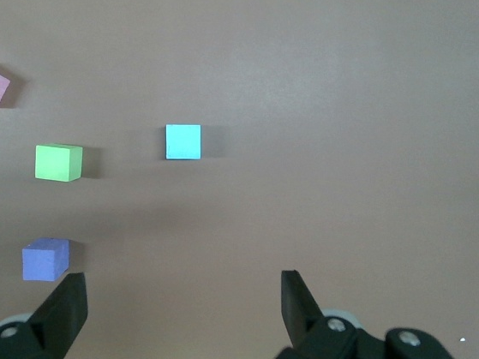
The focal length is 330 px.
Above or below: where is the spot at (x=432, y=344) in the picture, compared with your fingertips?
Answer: Below
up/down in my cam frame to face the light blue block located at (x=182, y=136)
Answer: Up
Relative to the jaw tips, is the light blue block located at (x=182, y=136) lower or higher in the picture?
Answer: Higher
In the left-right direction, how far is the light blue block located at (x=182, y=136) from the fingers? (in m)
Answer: Left by 0.026m
